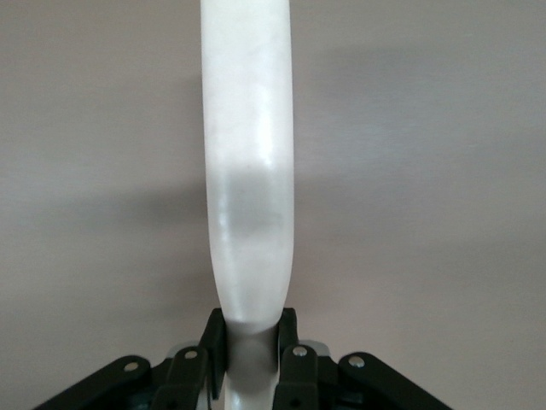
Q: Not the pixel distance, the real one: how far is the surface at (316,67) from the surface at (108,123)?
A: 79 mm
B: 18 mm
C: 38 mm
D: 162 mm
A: D
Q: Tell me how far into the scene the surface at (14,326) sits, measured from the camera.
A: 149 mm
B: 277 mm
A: B
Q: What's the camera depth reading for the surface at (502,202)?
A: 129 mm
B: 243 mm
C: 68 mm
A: B
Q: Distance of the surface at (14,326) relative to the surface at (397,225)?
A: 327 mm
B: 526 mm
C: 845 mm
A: A
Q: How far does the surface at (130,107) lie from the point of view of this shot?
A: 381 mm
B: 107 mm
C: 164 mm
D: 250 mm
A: D
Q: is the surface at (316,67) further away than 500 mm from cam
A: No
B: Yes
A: A
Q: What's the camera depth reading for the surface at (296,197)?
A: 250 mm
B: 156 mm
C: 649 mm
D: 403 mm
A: A
